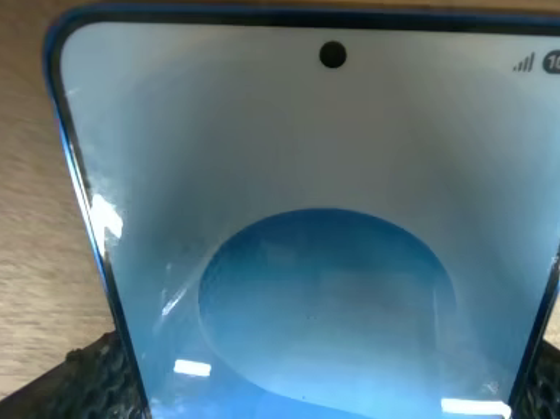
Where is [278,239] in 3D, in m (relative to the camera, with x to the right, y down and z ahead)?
(0.000, 0.005, 0.076)

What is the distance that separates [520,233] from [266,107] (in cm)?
4.2

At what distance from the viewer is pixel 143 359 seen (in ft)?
0.298

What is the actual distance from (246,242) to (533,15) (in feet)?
0.354

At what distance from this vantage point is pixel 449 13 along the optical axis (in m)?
0.125

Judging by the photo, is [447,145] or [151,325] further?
[151,325]

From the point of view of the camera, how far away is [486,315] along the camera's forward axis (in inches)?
3.01

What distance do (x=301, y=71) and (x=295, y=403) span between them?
6.2 centimetres

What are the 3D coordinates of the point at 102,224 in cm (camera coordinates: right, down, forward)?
(-2.8, 0.2, 7.8)

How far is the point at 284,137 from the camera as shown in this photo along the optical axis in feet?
0.222

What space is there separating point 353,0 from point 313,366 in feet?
0.314

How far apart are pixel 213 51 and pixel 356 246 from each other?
0.036 metres

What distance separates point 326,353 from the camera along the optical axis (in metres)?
0.085

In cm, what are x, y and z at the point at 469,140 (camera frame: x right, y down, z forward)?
(2.6, -0.9, 6.1)

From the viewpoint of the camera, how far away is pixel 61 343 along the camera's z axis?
188 millimetres

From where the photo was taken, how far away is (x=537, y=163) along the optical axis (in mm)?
60

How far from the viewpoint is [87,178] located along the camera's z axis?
0.245 feet

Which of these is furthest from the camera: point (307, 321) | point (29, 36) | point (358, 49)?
point (29, 36)

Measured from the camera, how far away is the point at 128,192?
0.246ft

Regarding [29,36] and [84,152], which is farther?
[29,36]

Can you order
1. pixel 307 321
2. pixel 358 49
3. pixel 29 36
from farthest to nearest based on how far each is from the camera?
pixel 29 36
pixel 307 321
pixel 358 49

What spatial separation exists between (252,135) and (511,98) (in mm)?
36
